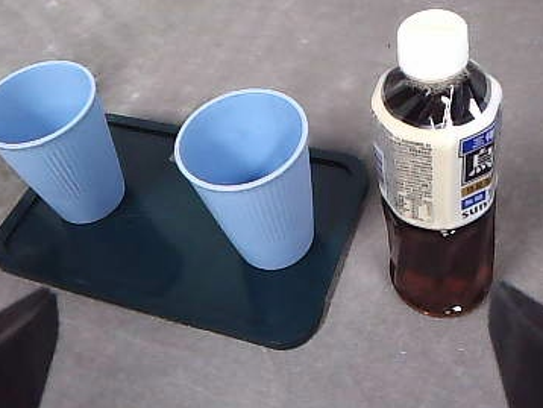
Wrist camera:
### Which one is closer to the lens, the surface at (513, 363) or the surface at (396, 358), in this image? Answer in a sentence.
The surface at (513, 363) is closer to the camera.

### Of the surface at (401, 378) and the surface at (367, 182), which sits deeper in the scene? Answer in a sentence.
I'd go with the surface at (367, 182).

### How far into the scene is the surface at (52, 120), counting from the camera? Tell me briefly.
51.4 cm or so.

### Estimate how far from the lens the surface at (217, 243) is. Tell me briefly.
Around 50.0 cm.

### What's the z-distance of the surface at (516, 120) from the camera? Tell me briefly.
Looks like 51.8 cm.

